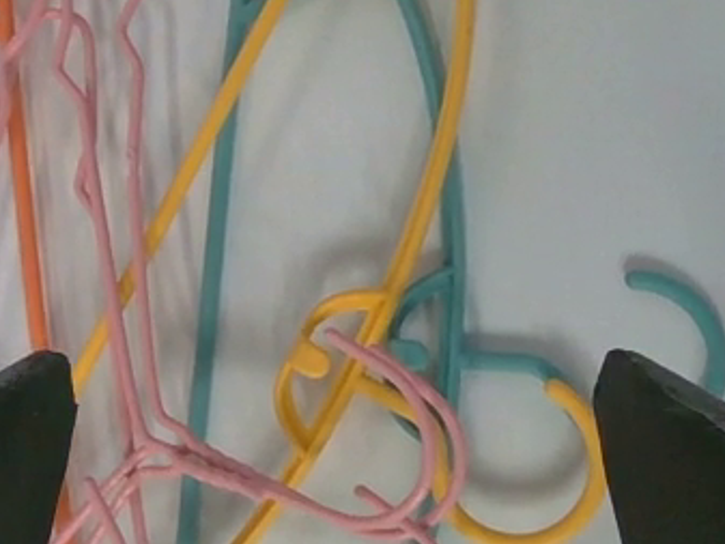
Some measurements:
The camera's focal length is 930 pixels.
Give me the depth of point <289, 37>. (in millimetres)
349 mm
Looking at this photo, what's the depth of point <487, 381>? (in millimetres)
319 mm
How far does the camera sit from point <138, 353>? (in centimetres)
35.2 cm
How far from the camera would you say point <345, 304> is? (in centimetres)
32.7 cm
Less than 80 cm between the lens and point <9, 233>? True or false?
true
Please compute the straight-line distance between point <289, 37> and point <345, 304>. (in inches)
4.1 in
